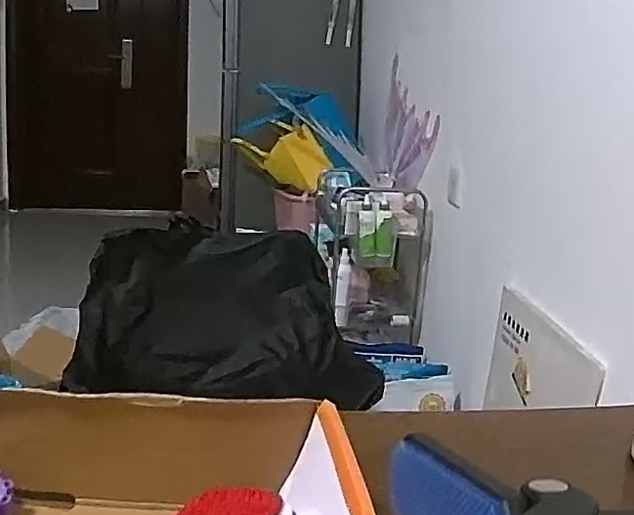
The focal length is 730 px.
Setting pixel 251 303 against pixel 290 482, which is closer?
pixel 290 482

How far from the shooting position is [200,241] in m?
1.467

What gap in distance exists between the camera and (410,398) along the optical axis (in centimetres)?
162.3

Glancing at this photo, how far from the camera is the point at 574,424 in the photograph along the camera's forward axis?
51.5cm

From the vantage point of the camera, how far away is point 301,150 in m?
2.497

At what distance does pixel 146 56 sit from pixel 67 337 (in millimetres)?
2883

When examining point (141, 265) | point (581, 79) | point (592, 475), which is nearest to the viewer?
point (592, 475)

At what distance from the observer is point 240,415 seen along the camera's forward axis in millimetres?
365

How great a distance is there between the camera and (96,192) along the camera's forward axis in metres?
4.458

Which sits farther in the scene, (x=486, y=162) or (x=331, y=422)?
(x=486, y=162)

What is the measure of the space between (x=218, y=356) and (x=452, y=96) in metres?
0.890

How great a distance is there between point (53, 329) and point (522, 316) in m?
1.227

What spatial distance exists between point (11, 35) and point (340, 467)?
14.729ft

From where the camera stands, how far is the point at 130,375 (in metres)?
1.303

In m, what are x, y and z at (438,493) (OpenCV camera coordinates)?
(0.022, 0.040, 0.120)

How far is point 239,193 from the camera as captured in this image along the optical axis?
2.876 metres

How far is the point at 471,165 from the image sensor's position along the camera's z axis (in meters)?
1.661

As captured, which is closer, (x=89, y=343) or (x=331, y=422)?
(x=331, y=422)

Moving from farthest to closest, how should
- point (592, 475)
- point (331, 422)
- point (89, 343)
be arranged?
point (89, 343) → point (592, 475) → point (331, 422)

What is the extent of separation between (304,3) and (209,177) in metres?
1.425

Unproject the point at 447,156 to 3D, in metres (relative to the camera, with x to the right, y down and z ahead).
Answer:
(0.337, -0.251, 1.821)

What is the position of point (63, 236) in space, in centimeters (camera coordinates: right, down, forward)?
(-137.1, -11.4, 380.0)

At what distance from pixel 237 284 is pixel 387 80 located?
123.5cm
